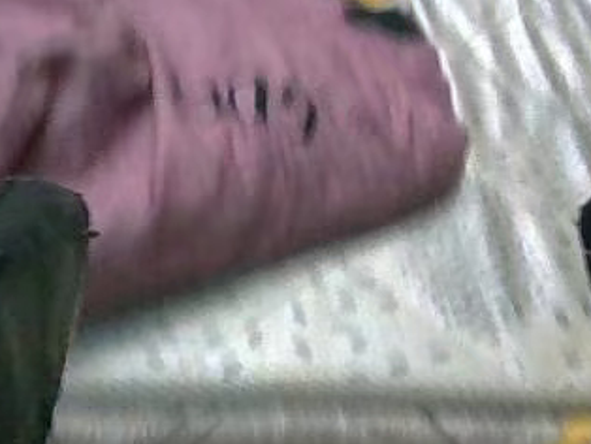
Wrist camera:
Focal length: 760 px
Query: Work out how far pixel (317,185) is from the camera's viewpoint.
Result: 32.5 cm
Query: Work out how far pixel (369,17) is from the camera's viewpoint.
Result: 48.6 cm
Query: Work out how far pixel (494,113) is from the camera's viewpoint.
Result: 45.5 cm
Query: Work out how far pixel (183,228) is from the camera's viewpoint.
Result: 29.2 cm
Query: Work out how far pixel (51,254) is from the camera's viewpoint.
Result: 8.7 cm
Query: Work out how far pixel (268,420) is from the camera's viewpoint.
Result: 28.9 cm
